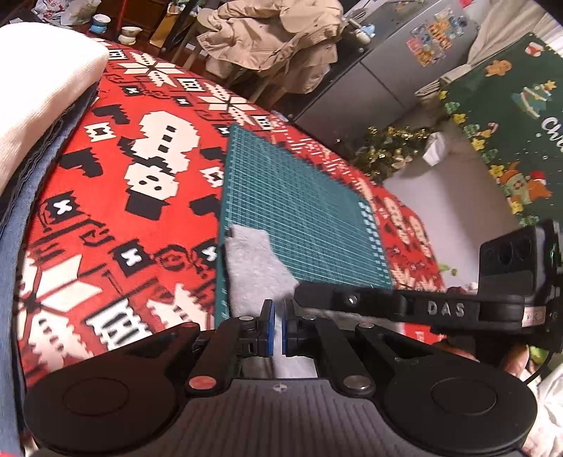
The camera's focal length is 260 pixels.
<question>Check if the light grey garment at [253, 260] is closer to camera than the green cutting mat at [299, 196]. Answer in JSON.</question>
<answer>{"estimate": true}</answer>
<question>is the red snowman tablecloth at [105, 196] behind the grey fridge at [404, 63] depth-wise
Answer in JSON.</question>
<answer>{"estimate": false}</answer>
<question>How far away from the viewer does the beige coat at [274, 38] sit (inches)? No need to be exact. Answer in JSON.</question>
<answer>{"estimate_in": 28}</answer>
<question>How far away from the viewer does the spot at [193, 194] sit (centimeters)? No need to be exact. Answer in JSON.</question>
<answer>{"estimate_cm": 23}</answer>
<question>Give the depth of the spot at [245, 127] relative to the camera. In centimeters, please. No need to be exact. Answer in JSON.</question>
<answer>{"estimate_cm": 33}</answer>
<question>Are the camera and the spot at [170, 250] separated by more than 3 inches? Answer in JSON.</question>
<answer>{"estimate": true}</answer>
